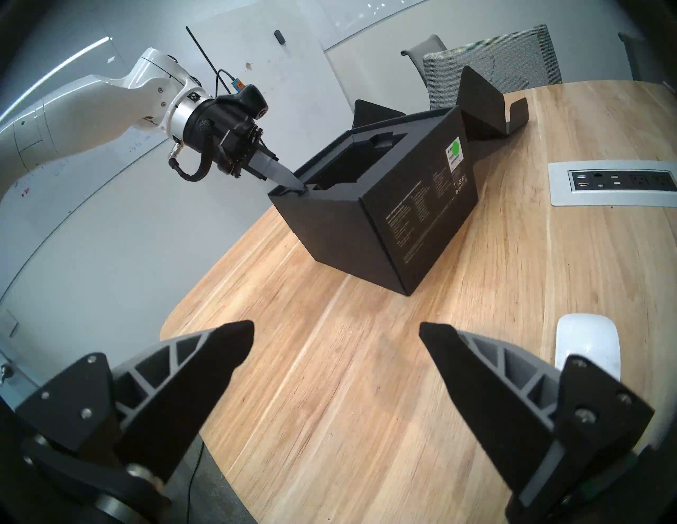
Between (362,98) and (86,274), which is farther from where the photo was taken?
(362,98)

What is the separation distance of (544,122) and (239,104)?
1.977ft

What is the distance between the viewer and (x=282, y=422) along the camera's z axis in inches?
10.85

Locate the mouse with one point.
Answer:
[588,338]

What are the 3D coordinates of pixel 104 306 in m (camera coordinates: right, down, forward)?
(-1.493, 0.333, 1.438)

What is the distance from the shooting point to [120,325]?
150.8 centimetres

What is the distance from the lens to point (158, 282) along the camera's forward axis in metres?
1.68

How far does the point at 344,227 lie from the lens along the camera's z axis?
0.31 metres

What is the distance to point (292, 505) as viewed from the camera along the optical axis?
0.20m

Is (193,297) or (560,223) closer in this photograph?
(560,223)

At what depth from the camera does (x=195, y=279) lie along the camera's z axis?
73.09 inches

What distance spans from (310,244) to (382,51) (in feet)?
8.52

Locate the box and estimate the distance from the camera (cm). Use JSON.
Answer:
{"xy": [384, 219], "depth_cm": 27.1}

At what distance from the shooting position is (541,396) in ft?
0.19

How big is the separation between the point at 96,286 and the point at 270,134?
1620mm

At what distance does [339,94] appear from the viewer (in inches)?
96.82

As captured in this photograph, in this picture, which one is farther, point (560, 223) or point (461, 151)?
point (461, 151)

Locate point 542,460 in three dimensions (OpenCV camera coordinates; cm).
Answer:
(4.5, 4.5, 4.2)

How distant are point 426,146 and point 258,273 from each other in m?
0.43
